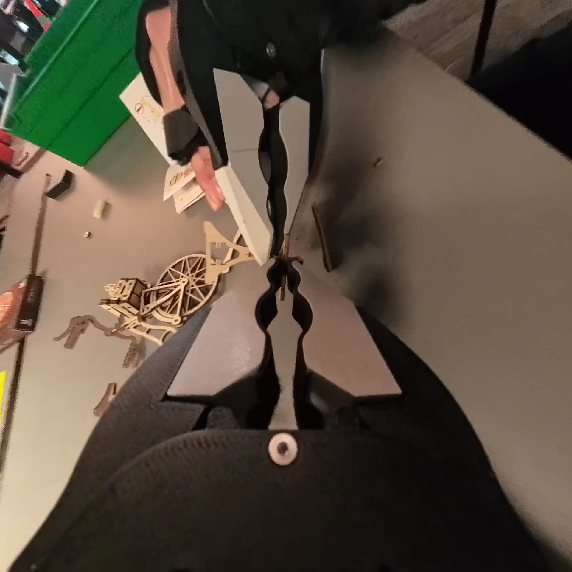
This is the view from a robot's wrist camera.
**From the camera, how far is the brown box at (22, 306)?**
347 millimeters

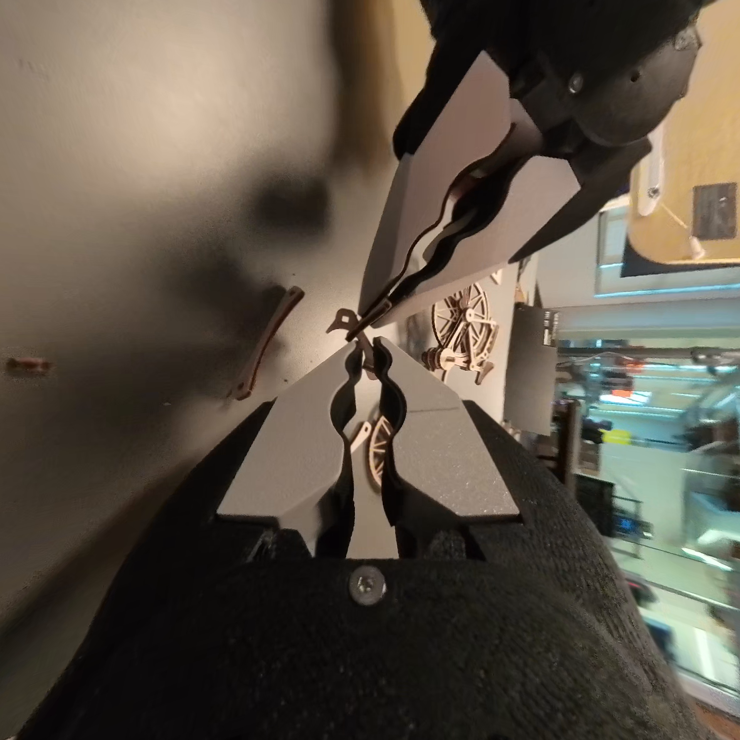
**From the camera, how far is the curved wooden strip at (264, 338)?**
132 millimeters

